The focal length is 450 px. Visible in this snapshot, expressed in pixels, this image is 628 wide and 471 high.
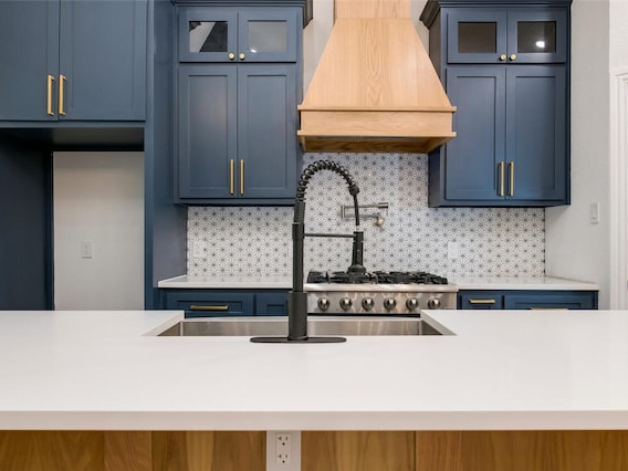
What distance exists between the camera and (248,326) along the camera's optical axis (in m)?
1.58

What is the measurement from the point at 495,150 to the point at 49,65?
2740mm

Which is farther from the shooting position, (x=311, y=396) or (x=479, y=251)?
(x=479, y=251)

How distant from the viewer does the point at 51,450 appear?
3.08ft

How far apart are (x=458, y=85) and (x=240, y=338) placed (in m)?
2.43

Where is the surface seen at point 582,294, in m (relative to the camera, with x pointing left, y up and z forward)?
(-1.59, -0.35, 2.64)

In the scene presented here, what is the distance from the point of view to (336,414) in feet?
2.24

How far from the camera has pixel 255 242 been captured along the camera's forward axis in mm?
3287

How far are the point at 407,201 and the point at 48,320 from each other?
2.45 meters

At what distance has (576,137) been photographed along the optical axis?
2865 mm

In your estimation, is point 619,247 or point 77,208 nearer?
point 619,247

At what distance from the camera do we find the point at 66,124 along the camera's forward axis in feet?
8.57

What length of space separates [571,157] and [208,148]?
2364mm

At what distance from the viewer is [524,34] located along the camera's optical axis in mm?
2924

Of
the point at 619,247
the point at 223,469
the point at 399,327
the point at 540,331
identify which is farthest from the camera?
the point at 619,247

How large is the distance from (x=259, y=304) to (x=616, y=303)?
207cm

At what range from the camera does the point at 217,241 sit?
3.29 m

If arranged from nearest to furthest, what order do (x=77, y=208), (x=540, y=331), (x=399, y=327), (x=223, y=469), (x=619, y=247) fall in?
(x=223, y=469) → (x=540, y=331) → (x=399, y=327) → (x=619, y=247) → (x=77, y=208)

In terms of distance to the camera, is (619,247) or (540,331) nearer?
(540,331)

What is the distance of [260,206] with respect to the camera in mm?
3153

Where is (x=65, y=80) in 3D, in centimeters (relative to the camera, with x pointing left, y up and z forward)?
(141, 88, 260)

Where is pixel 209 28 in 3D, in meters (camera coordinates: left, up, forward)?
(0.68, 1.35, 2.95)

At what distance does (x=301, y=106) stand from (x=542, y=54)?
1.64 metres
